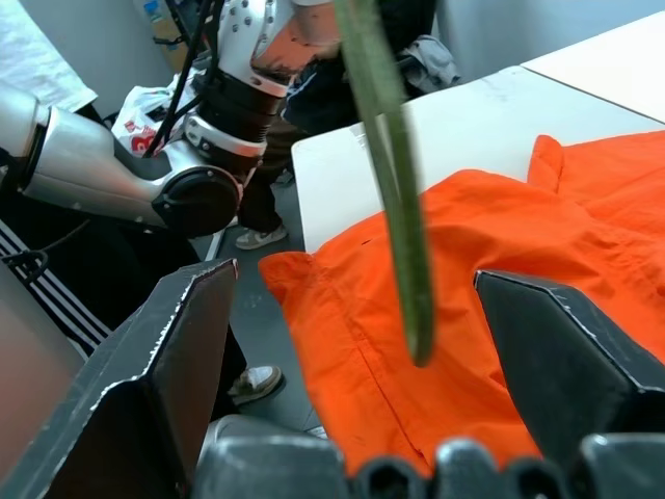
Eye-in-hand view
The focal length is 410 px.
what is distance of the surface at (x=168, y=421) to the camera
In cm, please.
6.3
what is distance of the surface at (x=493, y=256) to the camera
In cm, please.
28.4
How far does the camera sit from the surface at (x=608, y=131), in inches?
16.4
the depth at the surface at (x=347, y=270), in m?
0.353
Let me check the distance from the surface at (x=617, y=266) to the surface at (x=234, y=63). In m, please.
0.291
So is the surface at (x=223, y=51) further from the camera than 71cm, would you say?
No.
